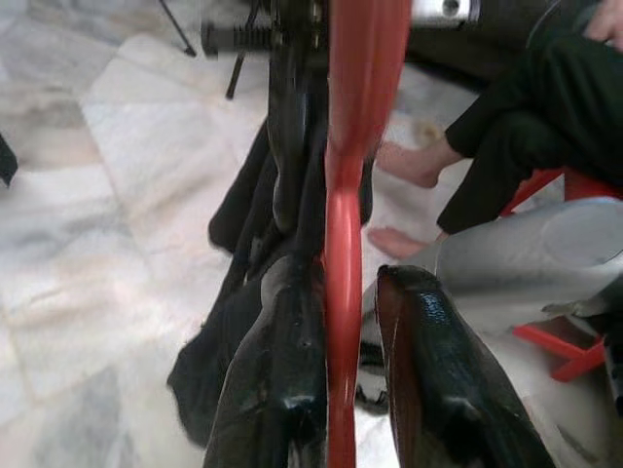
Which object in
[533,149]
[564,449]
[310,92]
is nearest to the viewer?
[310,92]

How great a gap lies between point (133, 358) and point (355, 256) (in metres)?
0.826

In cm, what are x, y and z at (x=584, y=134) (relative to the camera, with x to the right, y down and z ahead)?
(44.7, -16.7, 65.2)

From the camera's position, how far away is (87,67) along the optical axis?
1.167m

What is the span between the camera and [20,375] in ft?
2.396

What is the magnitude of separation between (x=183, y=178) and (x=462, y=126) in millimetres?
688

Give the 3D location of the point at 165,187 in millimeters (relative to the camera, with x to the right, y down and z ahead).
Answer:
(-378, -119, 1001)

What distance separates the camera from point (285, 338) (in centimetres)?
6.7

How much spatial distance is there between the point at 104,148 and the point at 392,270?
43.91 inches

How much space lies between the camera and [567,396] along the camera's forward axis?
95.0cm

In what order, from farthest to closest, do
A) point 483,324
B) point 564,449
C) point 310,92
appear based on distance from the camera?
point 564,449 → point 483,324 → point 310,92

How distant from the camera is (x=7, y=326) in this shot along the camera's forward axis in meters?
0.770

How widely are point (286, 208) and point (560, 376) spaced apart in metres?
1.060

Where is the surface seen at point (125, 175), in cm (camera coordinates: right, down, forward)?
(-48.0, -14.8, 99.5)

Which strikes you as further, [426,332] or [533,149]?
[533,149]

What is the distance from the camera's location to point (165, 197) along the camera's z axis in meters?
0.988

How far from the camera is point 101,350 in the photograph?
30.73 inches

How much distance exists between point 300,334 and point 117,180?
1049 mm

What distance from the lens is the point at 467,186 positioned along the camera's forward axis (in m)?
0.827

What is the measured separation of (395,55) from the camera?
2.54 inches

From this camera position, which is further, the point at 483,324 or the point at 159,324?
the point at 159,324

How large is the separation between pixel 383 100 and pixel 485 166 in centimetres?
79.7

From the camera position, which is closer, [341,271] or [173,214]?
[341,271]
